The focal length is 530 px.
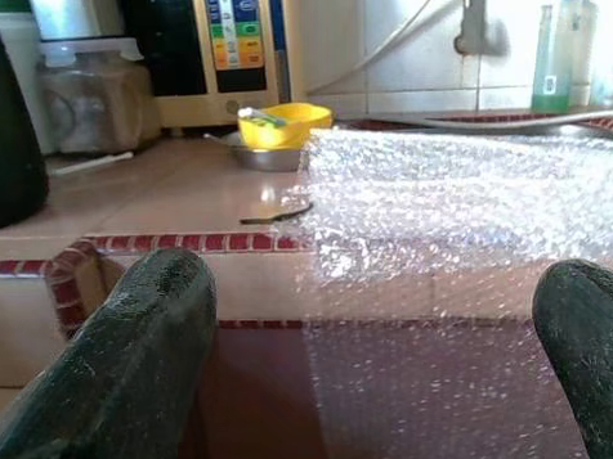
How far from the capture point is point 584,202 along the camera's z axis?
1.273 feet

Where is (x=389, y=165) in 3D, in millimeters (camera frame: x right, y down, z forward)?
(75, -58, 469)

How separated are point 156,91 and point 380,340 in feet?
1.766

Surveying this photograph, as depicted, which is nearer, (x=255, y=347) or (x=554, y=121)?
(x=255, y=347)

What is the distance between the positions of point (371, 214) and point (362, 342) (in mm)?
115

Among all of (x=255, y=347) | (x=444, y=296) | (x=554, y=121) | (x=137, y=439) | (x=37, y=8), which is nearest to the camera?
(x=137, y=439)

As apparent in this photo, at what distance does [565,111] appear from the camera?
0.839 meters

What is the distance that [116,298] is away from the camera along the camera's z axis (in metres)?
0.080

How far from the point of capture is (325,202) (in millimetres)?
434

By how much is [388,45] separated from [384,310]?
0.605 metres

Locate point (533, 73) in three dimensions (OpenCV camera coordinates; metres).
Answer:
(0.391, -0.269, 0.876)

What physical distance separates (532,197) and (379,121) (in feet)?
1.601

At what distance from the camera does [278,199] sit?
513mm

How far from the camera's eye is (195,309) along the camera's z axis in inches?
3.47

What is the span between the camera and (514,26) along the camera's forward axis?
0.853m

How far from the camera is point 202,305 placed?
3.62 inches

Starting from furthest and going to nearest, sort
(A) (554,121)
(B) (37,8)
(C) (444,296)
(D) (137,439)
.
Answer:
(A) (554,121) > (B) (37,8) > (C) (444,296) > (D) (137,439)

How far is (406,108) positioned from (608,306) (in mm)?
883

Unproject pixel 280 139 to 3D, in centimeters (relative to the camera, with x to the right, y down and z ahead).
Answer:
(-2.8, -9.7, 57.0)

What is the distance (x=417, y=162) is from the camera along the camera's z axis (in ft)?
1.540

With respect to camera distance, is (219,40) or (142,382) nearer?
(142,382)

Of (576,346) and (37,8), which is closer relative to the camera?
(576,346)

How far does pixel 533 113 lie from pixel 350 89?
0.313 m
